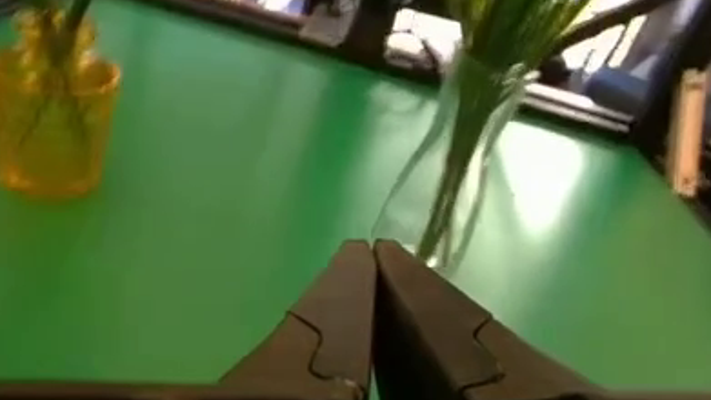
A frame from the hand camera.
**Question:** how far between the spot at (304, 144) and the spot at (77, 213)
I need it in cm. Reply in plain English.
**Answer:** ~21.1 cm

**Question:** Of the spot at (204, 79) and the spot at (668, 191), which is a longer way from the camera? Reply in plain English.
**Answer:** Looks like the spot at (668, 191).

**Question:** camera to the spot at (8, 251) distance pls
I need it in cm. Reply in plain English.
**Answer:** I'd estimate 29.0 cm.

